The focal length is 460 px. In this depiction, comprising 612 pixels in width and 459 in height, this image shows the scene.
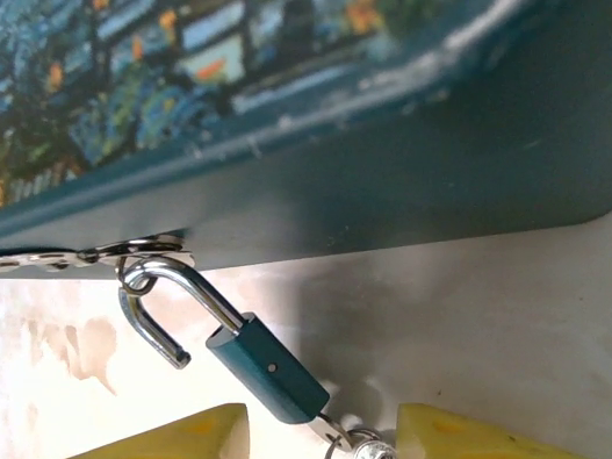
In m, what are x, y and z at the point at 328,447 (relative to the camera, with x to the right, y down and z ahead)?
(0.005, 0.054, 0.110)

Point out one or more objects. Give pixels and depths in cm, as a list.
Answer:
- padlock [265,371]: 9.4 cm
- key [338,432]: 10.2 cm

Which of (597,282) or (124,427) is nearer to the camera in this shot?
(597,282)

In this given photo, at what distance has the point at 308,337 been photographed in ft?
0.387

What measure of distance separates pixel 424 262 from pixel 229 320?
44 millimetres

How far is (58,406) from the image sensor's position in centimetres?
19.2

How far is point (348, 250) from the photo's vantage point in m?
0.107

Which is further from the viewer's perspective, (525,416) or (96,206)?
(525,416)

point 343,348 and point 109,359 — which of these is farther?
point 109,359

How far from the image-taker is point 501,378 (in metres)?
0.088

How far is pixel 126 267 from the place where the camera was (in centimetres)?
9.4

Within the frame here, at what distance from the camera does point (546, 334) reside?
8.4 centimetres

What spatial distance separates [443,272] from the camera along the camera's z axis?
0.322 ft

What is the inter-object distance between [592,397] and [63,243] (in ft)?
0.319

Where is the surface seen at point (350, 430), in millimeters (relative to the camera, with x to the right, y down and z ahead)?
(11, 48, 106)

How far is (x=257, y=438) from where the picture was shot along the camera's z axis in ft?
0.408

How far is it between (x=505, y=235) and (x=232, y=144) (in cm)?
6.7

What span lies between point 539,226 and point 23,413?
23.3 centimetres
